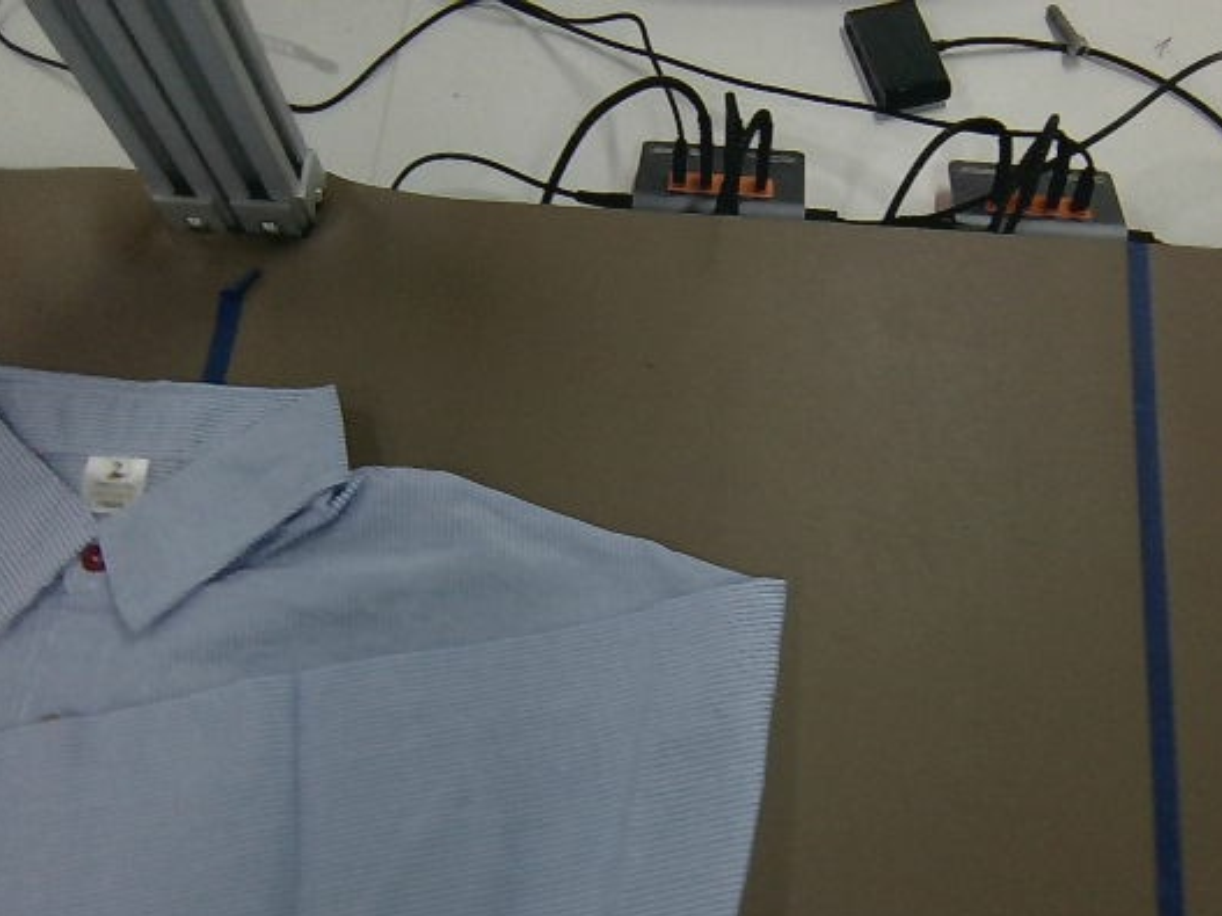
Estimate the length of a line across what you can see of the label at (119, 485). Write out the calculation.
Actual size ≈ 2.6 cm
Opposite edges: (82, 485), (144, 485)
Size in pixels = 144 - 82 = 62 px
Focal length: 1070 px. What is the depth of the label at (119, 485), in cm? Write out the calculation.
Distance from the camera = focal length * actual size / size in pixels = 1070 * 2.6 / 62 = 44.9 cm
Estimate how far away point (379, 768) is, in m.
0.40
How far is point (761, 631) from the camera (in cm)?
42.2
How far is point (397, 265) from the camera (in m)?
0.47
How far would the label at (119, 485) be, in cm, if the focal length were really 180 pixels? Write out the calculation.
Distance from the camera = focal length * actual size / size in pixels = 180 * 2.6 / 62 = 7.5 cm
